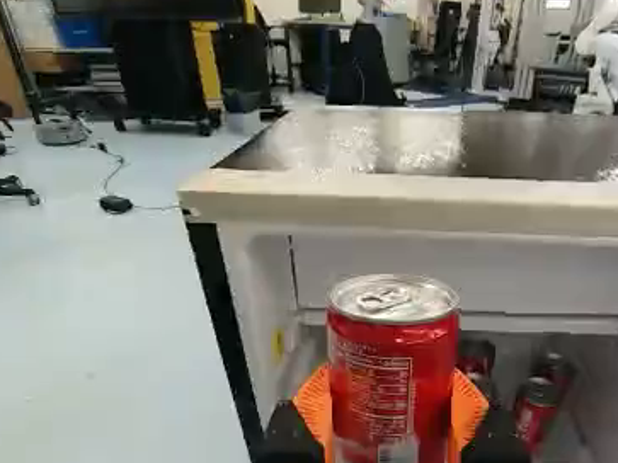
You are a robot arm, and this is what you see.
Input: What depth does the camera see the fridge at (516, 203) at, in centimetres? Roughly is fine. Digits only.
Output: 25
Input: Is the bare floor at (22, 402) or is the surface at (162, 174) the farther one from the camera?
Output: surface at (162, 174)
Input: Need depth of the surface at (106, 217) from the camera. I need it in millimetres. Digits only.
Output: 2653
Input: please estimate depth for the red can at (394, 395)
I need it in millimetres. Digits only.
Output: 146
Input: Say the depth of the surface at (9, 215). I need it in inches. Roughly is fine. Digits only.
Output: 107
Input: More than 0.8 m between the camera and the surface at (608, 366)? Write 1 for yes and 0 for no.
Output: 0
